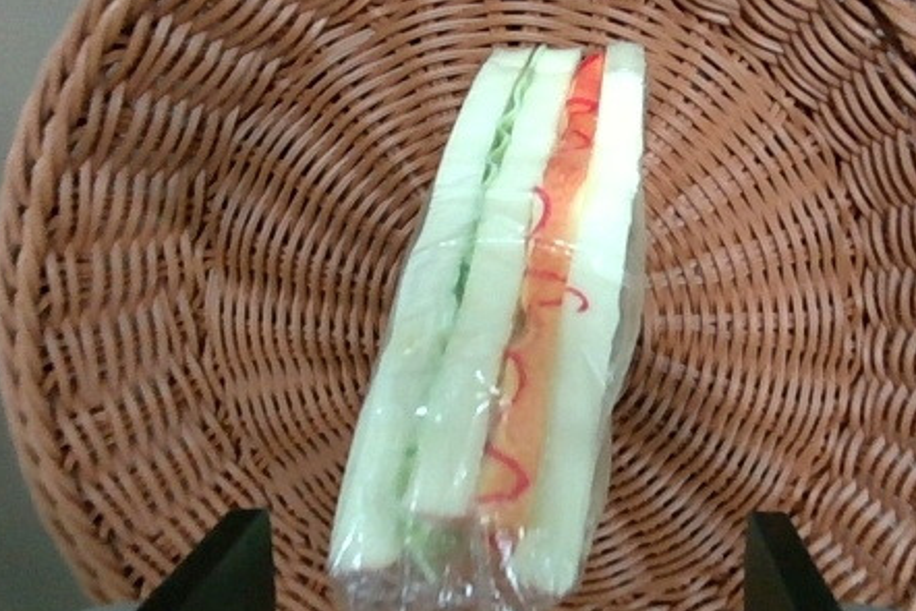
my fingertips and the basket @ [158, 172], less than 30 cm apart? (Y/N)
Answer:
Y
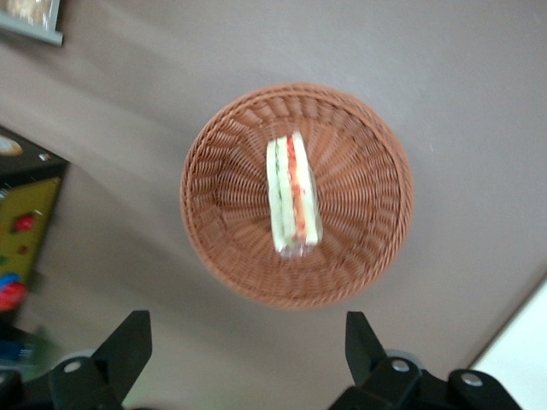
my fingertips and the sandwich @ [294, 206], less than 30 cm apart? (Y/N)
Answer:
Y
